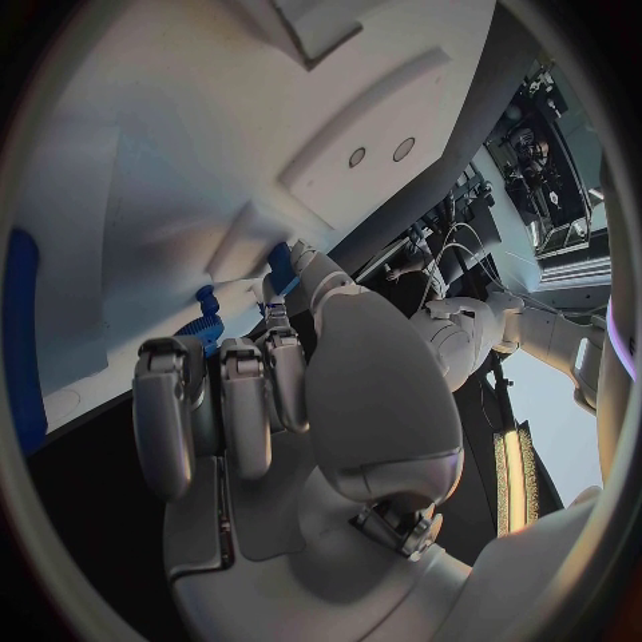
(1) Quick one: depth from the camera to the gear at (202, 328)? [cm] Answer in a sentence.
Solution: The camera sees the gear at (202, 328) at a depth of 14.5 centimeters.
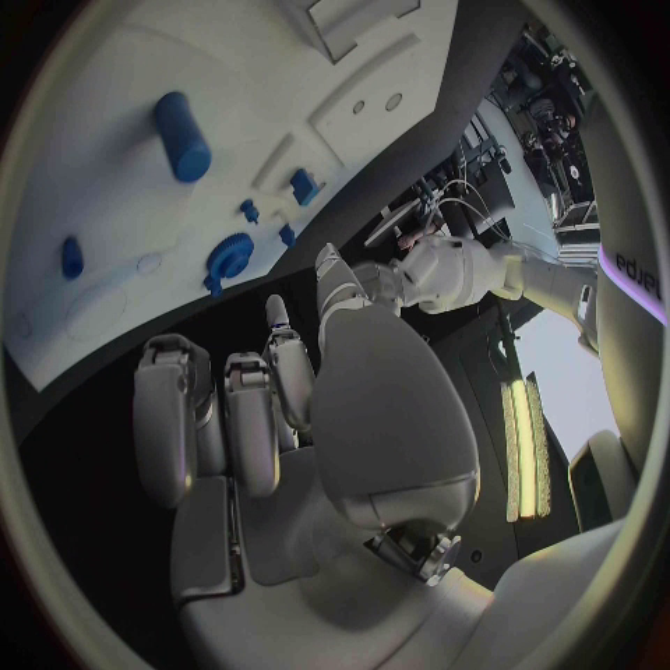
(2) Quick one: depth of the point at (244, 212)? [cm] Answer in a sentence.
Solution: The camera sees the point at (244, 212) at a depth of 15.6 centimeters.
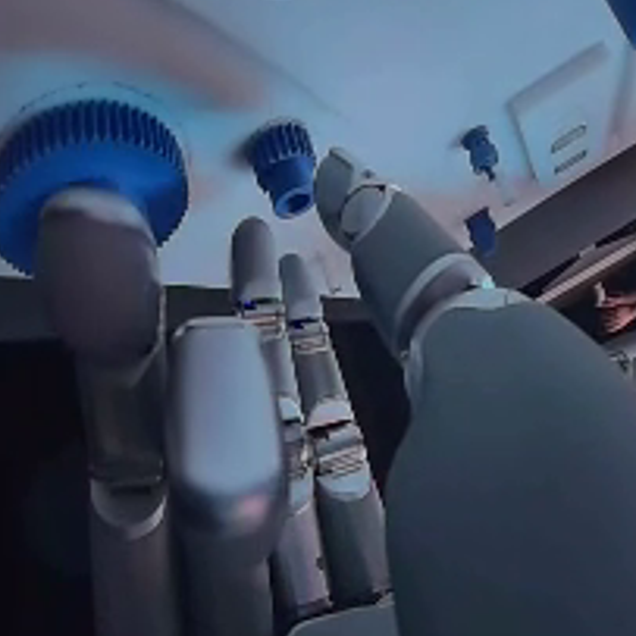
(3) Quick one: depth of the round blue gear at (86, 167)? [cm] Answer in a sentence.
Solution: The camera sees the round blue gear at (86, 167) at a depth of 10.4 centimeters.
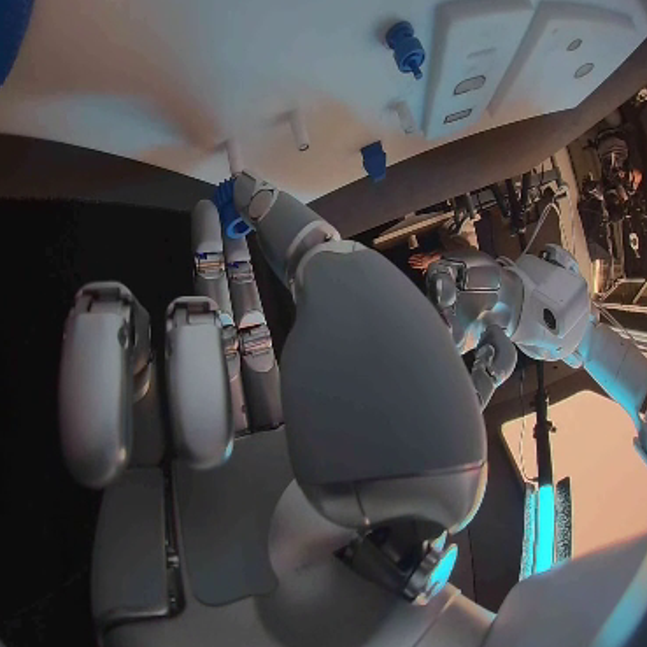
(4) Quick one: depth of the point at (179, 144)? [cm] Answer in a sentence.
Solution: The camera sees the point at (179, 144) at a depth of 9.6 centimeters.
